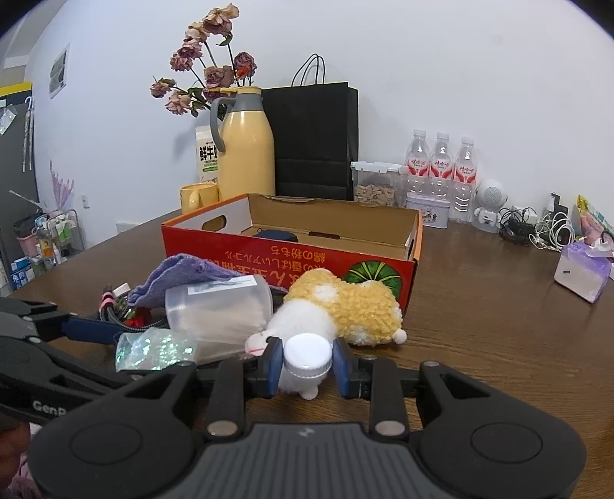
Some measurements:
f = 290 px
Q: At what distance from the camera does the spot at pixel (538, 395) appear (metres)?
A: I'd say 0.175 metres.
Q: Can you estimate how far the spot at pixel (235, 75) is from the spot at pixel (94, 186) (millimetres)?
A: Somewhere around 1217 millimetres.
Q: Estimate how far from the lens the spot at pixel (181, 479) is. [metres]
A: I'd say 0.038 metres.
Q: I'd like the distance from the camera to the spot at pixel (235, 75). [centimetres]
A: The depth is 57.1 centimetres.
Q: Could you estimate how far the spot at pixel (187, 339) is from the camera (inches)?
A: It's about 7.0 inches away.
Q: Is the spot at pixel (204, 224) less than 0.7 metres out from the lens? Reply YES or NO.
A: YES
